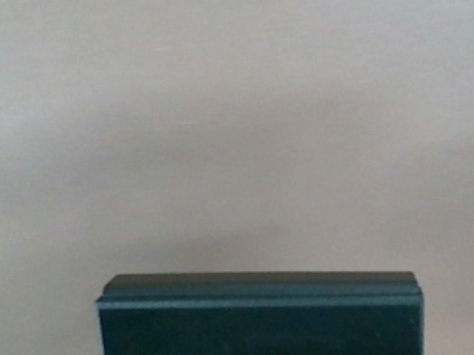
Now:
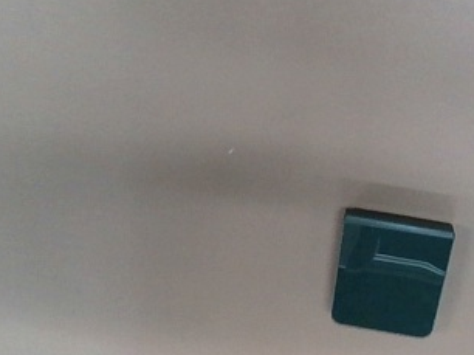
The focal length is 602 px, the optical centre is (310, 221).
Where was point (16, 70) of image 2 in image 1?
[400, 226]
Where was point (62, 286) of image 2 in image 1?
out of view
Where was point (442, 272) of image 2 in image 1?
out of view
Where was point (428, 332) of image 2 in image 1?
out of view
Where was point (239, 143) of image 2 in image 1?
out of view
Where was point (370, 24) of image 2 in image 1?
out of view
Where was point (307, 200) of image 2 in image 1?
out of view
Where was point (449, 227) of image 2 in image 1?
out of view
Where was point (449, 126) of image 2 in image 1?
out of view
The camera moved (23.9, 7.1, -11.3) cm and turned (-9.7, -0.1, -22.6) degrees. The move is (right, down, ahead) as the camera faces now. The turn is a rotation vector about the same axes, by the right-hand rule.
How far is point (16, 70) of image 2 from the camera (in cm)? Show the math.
Same point in image 1: (400, 226)
Lens distortion: small
Corrected for the turn = (400, 226) rotated by (9.7, 0.1, 22.6) degrees = (413, 161)
Disparity in x = 413 - 16 = 397 px
Pixels from centre = 413 - 310 = 103 px
Depth = (focal length × move right - pixels from centre × move ahead) / disparity = (602 × 23.9 - 103 × (-11.3)) / 397 = (14387.8 - (-1163.9)) / 397 = 15551.7 / 397 = 39.2 cm
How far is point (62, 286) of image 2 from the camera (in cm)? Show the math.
Same point in image 1: out of view, so can't triangulate
Estimated depth ≈ 45.9 cm
